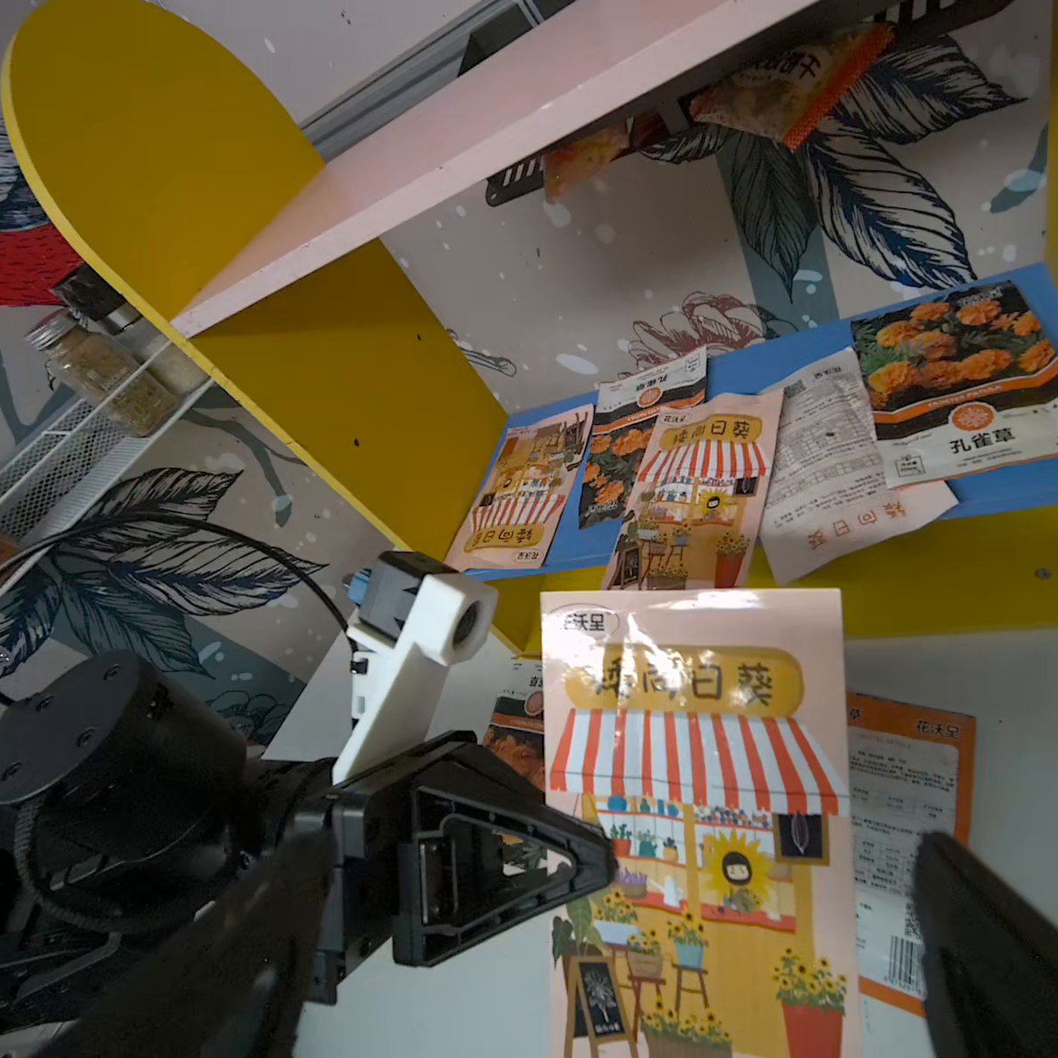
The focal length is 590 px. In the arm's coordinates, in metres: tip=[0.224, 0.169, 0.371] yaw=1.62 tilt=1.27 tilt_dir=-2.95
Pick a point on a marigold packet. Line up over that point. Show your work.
Marigold packet: at (972, 384)
Going straight down, the gripper lands at: (814, 1015)
Gap right in the image: about 0.162 m
Gap up in the image: about 0.303 m
Image right, in the arm's axes = (cos(yaw), sin(yaw)) = (cos(1.62), sin(1.62)) = (-0.049, 0.999)
Image up, in the arm's axes = (-sin(yaw), cos(yaw)) = (-0.999, -0.049)
Move = gap right * image right + gap up * image up = 0.162 * (-0.049, 0.999) + 0.303 * (-0.999, -0.049) = (-0.311, 0.147) m
Target = tip + move = (0.224, 0.169) + (-0.311, 0.147) = (-0.087, 0.316) m
Length of the move = sqrt((-0.311)^2 + 0.147^2) = 0.344 m
Lined up to begin with (within 0.02 m)? 0.344 >= 0.02, so no
